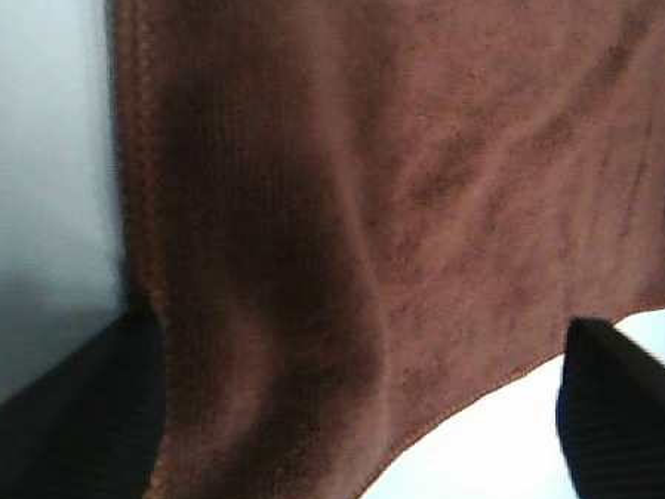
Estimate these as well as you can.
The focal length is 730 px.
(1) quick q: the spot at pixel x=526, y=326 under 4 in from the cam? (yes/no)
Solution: No
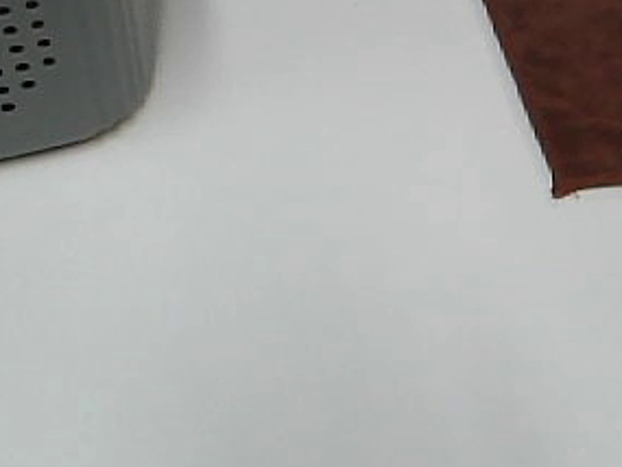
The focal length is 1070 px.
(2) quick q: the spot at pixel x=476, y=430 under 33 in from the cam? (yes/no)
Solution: Yes
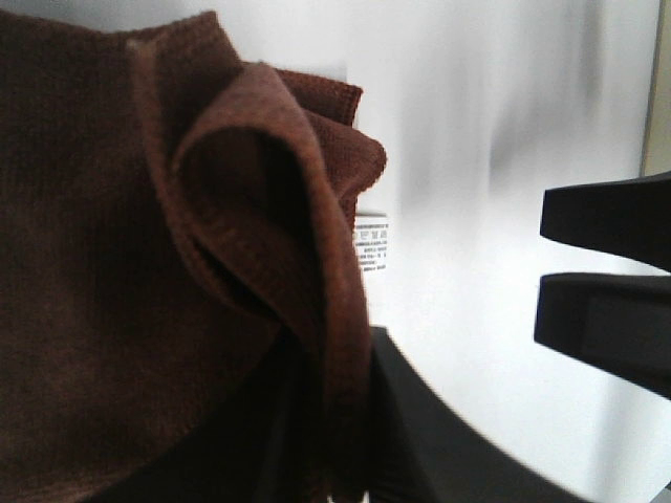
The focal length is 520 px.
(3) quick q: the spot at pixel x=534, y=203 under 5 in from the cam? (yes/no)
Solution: No
